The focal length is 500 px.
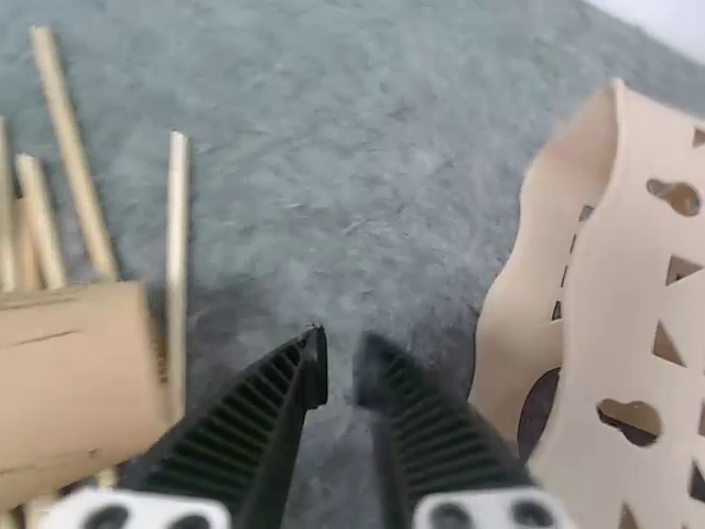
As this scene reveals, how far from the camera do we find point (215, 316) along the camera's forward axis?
22.0cm

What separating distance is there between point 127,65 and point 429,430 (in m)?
0.239

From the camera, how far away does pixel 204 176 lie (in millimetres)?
238

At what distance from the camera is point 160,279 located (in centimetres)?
22.3

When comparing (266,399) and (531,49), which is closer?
(266,399)

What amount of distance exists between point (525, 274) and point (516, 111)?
0.300ft

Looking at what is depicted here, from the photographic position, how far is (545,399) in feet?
0.721

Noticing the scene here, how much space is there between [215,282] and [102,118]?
99 millimetres

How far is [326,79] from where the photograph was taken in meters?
0.258

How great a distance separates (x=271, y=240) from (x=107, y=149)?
90 millimetres

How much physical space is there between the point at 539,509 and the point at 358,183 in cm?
18.6

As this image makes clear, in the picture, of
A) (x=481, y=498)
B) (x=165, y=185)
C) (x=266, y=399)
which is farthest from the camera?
(x=165, y=185)

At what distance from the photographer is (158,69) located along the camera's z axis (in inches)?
9.91

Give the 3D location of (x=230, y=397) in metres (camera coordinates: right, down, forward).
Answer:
(-0.024, 0.028, 0.101)

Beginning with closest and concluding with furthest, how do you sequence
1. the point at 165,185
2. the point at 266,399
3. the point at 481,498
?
1. the point at 481,498
2. the point at 266,399
3. the point at 165,185

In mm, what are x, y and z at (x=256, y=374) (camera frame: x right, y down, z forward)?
(-20, 25, 108)

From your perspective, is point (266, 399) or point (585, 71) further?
point (585, 71)

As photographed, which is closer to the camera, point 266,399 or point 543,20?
point 266,399

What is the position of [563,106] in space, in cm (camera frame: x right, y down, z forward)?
(11.5, -8.1, 26.8)

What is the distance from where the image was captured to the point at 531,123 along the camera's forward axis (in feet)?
0.865

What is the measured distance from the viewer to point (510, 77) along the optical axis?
271 mm

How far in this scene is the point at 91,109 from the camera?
0.243 metres

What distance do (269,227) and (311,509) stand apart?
12.1 cm
